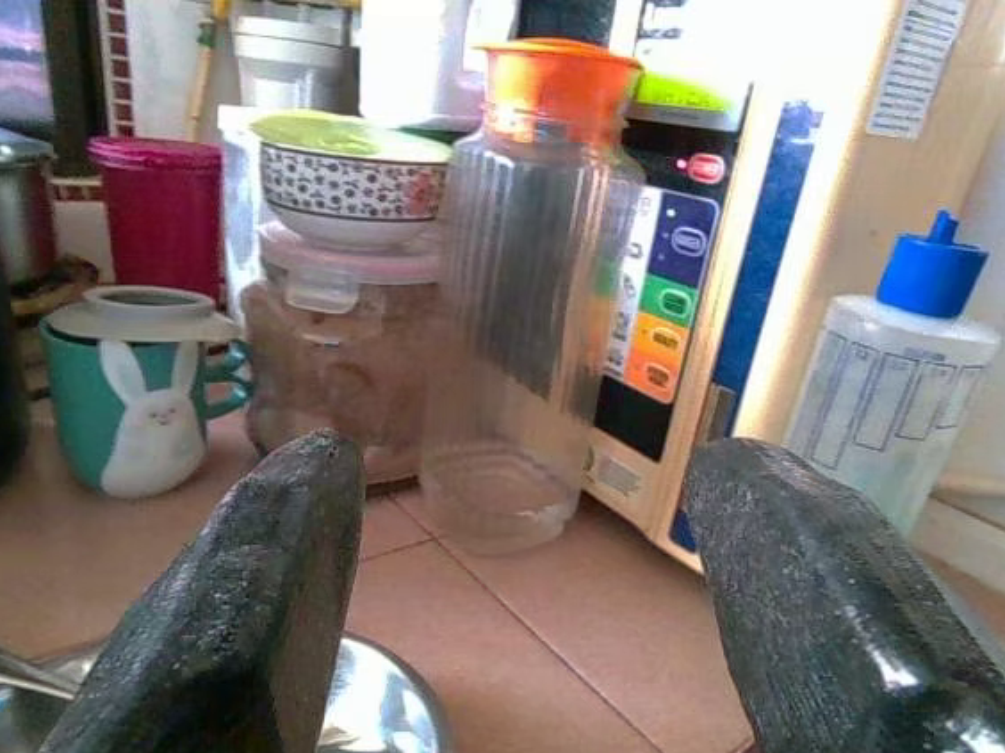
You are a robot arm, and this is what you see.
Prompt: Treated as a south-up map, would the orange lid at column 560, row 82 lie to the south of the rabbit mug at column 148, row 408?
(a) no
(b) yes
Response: (b)

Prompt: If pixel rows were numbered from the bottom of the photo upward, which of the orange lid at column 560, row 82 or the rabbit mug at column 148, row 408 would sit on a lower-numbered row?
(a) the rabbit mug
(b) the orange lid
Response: (a)

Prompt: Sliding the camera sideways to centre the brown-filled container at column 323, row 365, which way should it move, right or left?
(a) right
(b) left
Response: (b)

